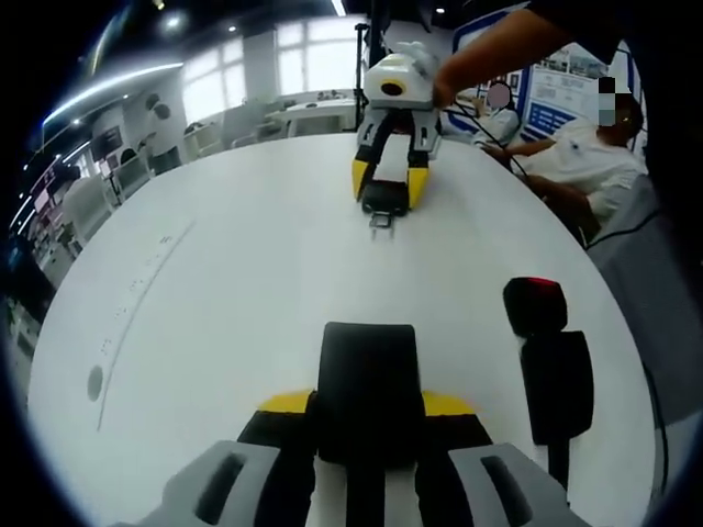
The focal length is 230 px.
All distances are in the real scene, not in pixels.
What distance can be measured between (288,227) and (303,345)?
6.22 inches

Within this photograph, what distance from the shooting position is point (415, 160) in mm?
239

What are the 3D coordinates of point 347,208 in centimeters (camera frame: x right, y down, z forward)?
(-1.9, -9.9, 29.4)

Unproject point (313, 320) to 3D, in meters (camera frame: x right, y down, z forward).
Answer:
(-0.038, 0.029, 0.179)

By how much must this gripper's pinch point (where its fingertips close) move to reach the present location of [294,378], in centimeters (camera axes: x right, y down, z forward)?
(-4.9, 0.7, 3.1)

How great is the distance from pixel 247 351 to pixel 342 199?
0.237 m

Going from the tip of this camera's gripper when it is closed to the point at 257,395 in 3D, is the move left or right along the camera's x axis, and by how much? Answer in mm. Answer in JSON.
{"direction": "left", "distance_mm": 75}

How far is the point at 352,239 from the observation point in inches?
9.71

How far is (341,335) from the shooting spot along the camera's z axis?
120mm

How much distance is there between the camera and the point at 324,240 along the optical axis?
0.246m

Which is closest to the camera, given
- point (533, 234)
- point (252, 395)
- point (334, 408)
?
point (334, 408)

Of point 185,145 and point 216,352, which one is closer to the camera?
point 216,352

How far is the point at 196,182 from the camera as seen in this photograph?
42.6 centimetres

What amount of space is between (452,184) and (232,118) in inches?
111.73

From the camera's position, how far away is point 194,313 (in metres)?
0.179

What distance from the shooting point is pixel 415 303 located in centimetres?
19.0

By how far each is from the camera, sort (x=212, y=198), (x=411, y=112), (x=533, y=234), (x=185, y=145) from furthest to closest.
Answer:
1. (x=185, y=145)
2. (x=212, y=198)
3. (x=533, y=234)
4. (x=411, y=112)

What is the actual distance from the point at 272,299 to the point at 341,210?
0.504 feet

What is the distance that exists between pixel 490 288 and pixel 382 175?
10.79 inches

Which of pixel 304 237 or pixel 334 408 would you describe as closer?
pixel 334 408

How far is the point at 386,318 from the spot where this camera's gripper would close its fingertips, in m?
0.073

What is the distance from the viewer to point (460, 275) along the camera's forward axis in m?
0.213

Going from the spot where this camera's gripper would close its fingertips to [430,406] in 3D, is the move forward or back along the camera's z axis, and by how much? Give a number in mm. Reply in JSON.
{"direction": "back", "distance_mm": 24}

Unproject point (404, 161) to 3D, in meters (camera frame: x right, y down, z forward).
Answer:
(0.089, -0.253, 0.432)

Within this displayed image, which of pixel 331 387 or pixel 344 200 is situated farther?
pixel 344 200

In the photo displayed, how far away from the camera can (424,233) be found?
25.6 centimetres

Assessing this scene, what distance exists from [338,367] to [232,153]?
2.560ft
